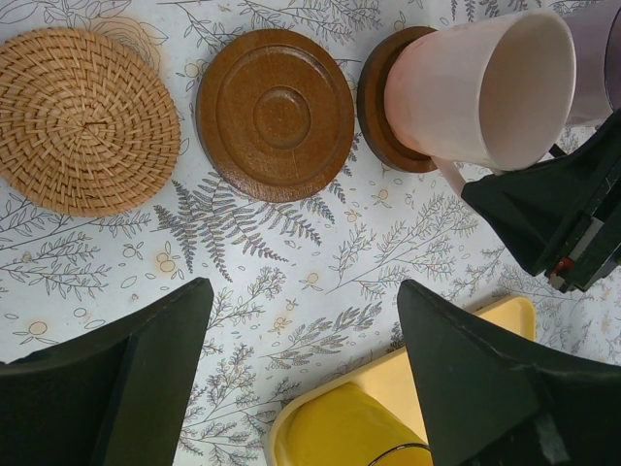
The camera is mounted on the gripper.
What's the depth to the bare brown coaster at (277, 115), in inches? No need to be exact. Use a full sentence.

In this image, the depth of the bare brown coaster at (277, 115) is roughly 10 in.

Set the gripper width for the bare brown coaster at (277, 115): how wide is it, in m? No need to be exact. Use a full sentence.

The breadth of the bare brown coaster at (277, 115) is about 0.11 m.

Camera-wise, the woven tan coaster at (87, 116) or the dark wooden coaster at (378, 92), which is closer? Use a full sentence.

The nearer to the camera, of the woven tan coaster at (87, 116) and the dark wooden coaster at (378, 92), is the woven tan coaster.

